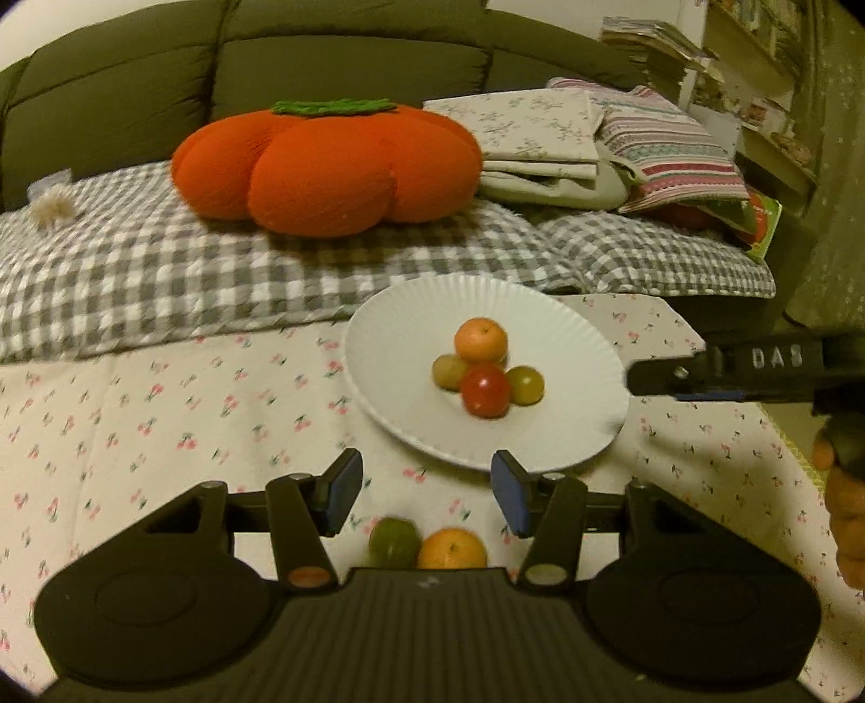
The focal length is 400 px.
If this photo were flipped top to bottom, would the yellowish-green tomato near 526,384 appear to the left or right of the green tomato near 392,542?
Right.
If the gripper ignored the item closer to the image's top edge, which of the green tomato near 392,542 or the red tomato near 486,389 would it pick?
The green tomato.
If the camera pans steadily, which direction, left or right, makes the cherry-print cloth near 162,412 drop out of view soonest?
Right.
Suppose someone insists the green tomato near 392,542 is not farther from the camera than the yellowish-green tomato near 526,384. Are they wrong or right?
Right.
